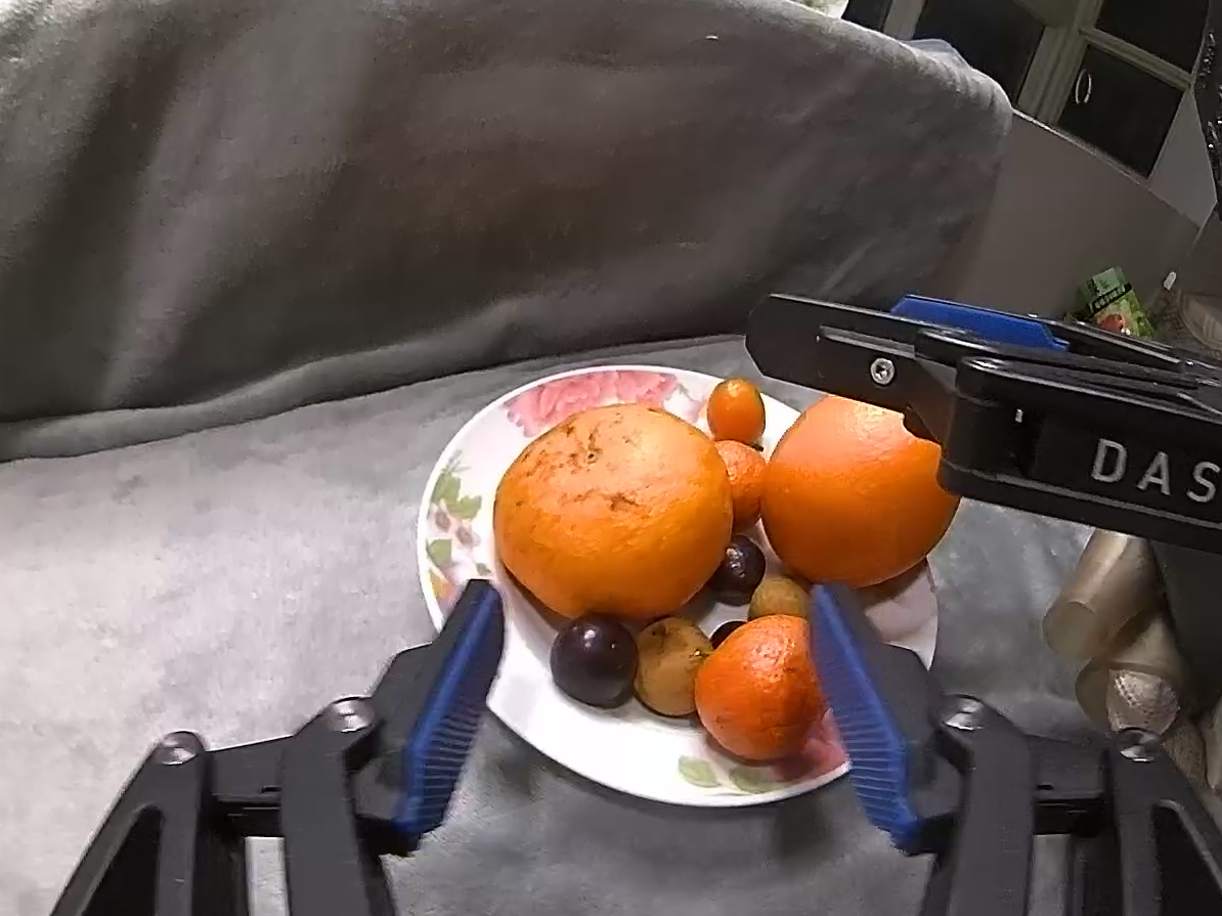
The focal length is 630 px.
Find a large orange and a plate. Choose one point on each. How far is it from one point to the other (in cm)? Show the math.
Large orange: pixel (615, 508), depth ≈ 16.7 cm
Plate: pixel (638, 752), depth ≈ 15.1 cm
Difference in the image plane ≈ 6.5 cm
Depth difference = 16.7 - 15.1 = 1.6 cm
Distance = sqrt(difference in the image plane^2 + depth difference^2) = sqrt(6.5^2 + 1.6^2) = 6.7 cm
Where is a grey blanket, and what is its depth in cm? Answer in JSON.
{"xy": [188, 180], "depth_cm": 17.0}
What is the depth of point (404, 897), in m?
0.121
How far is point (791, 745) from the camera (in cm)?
14.5
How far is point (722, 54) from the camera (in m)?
0.245
